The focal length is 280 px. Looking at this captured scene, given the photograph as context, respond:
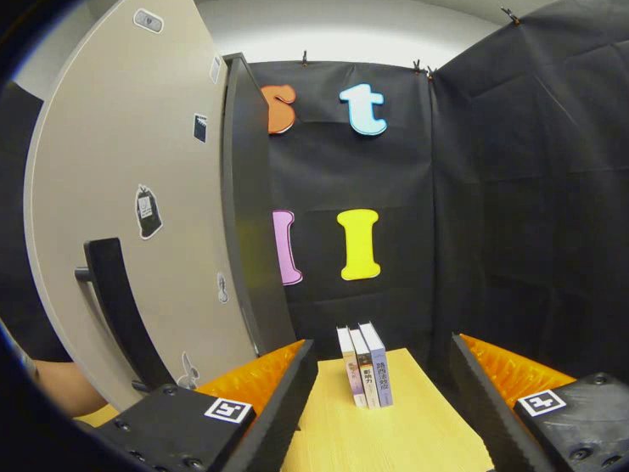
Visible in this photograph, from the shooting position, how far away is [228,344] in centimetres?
34.1

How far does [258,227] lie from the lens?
548 mm

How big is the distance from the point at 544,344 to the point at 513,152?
0.66 meters

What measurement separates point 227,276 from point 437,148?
1.03 meters

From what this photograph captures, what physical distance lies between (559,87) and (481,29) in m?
1.57

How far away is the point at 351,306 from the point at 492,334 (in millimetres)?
558

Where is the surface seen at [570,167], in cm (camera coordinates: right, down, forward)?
(58.4, -17.7, 40.1)

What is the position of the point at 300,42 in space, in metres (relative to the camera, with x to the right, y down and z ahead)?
(-0.139, -1.026, 0.990)

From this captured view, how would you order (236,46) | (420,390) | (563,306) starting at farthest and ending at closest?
(236,46) → (420,390) → (563,306)

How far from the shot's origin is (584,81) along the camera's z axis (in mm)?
276

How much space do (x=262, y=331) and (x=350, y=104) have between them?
0.99 m

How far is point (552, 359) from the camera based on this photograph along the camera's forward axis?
18.01 inches

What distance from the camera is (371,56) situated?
1.03 m

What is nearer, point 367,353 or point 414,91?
point 367,353

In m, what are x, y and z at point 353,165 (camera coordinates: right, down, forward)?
(0.145, -0.308, 1.013)

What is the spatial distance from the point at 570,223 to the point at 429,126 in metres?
0.82

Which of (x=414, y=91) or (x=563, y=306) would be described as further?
(x=414, y=91)

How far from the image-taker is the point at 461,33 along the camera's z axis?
1087 mm

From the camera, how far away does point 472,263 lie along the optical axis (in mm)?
860

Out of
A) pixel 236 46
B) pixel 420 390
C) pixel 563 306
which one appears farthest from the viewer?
pixel 236 46

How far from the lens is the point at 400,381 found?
0.65 metres

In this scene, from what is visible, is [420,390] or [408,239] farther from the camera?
[408,239]

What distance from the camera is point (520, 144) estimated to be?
1.833 ft
